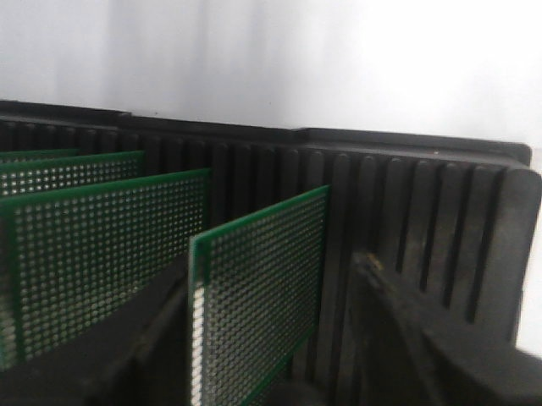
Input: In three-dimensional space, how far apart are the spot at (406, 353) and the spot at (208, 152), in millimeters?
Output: 106 millimeters
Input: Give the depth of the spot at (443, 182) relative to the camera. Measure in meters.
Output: 0.147 meters
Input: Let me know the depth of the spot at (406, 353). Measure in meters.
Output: 0.089 meters
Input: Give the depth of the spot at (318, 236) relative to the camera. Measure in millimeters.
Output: 155 millimeters
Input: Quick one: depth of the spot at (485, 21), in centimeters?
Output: 17.1 centimeters
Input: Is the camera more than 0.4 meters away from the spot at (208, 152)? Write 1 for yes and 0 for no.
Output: 0
